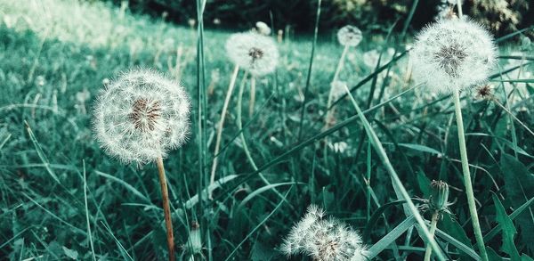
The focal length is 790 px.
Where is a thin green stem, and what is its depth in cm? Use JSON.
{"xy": [222, 125], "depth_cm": 57.7}
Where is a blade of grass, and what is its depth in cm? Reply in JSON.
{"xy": [125, 185], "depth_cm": 52.0}
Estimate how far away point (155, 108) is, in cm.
38.7
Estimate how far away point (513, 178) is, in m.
0.439
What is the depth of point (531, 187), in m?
0.433
